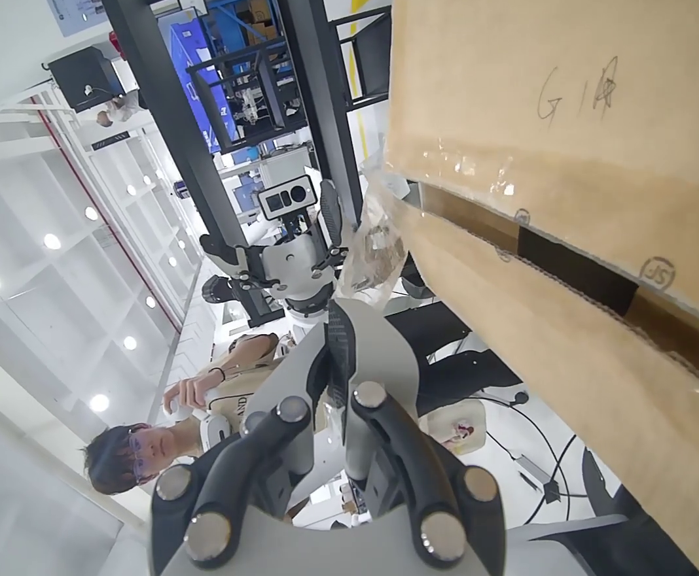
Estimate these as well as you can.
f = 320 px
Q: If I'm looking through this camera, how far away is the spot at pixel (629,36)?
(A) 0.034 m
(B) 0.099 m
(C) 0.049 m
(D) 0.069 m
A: B
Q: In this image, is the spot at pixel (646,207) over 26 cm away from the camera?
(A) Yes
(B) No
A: B
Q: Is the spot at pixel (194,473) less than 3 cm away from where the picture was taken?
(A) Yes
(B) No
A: B
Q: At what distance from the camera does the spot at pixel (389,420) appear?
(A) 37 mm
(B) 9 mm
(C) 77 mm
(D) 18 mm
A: C
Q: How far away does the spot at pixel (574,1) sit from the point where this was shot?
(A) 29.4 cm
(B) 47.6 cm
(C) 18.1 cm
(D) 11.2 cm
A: D
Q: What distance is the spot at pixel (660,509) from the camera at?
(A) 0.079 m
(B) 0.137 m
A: B
